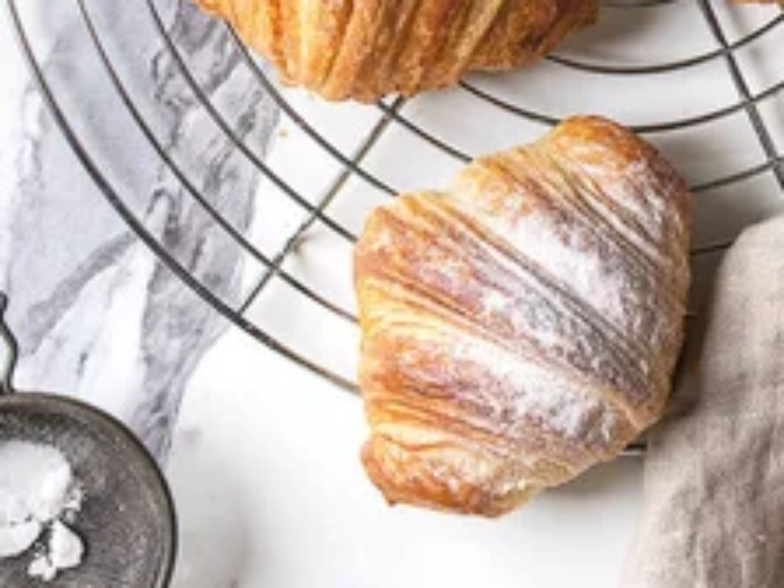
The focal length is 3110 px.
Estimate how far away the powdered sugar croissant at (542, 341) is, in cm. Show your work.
Edge pixels: (512, 148), (512, 512)
Physical size ≈ 8.4 cm
Size in the image = 512 − 148 = 364 px
Distance = focal length × physical size / size in the image = 3110 × 8.4 / 364 = 71.8 cm
